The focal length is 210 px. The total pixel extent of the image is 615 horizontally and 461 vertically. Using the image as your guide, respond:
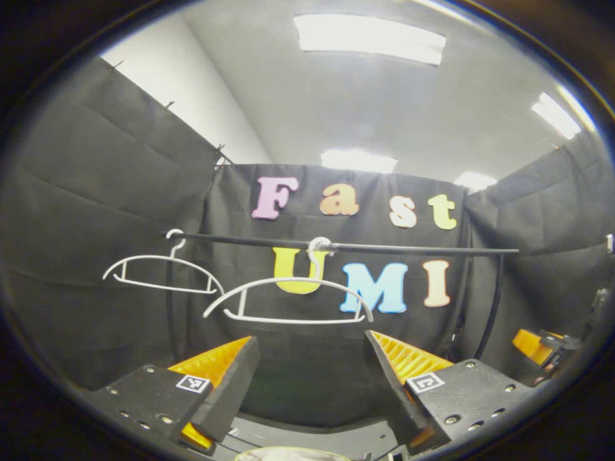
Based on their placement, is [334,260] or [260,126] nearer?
[334,260]

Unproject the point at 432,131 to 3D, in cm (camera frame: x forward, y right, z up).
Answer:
(211.3, 167.1, 152.1)

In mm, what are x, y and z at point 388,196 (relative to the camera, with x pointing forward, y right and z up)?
(1146, 474, 230)

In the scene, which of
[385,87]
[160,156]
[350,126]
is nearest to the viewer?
[160,156]

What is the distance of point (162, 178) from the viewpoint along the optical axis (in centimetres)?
96.5

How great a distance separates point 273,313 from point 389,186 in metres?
1.079

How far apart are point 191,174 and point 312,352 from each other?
1.459 metres

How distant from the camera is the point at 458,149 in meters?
2.227

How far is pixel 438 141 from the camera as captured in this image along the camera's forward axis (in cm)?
225.2

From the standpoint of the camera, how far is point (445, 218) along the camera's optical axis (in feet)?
3.254

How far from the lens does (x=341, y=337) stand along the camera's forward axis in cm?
90.5

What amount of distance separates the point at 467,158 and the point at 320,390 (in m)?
3.594

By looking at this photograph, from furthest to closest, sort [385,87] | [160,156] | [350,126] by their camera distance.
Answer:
[350,126] > [385,87] > [160,156]

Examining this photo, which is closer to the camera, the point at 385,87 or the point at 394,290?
the point at 394,290

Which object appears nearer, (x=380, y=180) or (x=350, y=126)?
(x=380, y=180)

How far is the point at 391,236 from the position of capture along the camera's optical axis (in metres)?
1.073

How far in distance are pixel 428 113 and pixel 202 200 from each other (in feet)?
8.845

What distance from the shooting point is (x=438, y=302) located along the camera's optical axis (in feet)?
2.816

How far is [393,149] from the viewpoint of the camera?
267.5cm

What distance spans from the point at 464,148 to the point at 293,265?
9.894ft

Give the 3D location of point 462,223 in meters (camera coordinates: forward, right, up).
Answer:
(1.003, 0.939, 0.057)

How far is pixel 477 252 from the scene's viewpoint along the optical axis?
1.151 feet

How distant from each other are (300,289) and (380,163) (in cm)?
236.5
